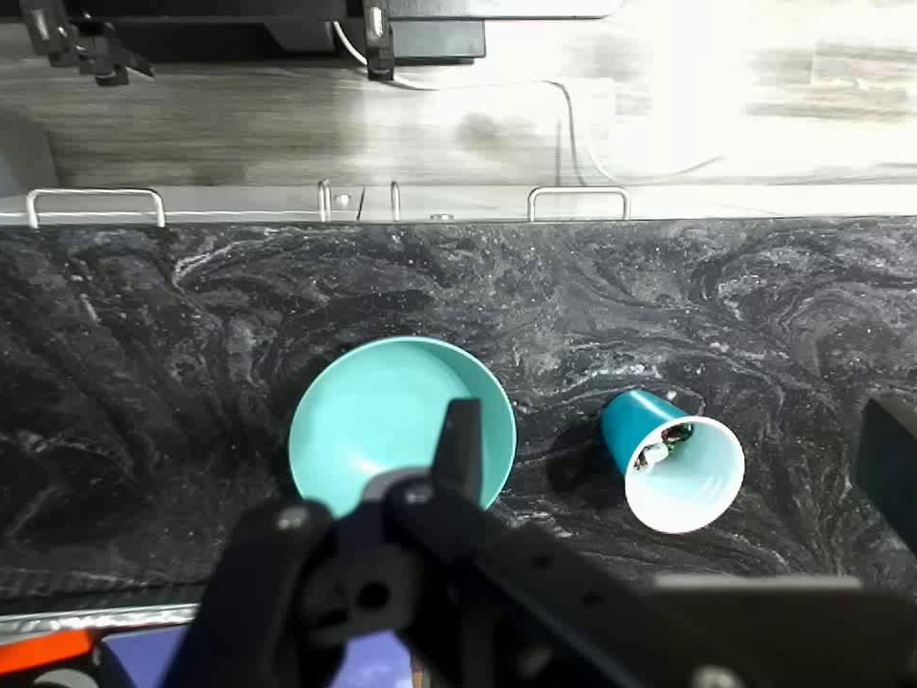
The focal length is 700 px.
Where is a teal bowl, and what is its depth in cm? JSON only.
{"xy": [372, 407], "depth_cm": 57.7}
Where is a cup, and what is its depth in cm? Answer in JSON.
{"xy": [677, 452], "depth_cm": 61.3}
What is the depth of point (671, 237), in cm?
60.4
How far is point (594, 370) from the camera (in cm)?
62.4
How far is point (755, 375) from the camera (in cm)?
66.8
